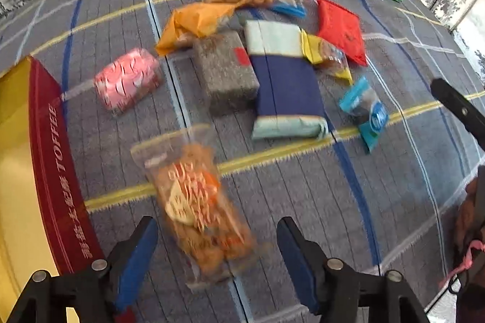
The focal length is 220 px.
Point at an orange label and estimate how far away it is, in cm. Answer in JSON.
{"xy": [199, 203], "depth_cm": 12.1}
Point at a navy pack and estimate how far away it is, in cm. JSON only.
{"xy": [286, 87], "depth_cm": 14.8}
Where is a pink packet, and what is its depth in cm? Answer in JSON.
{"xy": [127, 83], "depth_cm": 14.2}
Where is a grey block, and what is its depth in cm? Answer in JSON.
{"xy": [225, 72], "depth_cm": 14.0}
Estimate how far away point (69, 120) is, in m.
0.158
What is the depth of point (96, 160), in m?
0.148
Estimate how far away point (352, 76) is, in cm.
17.3
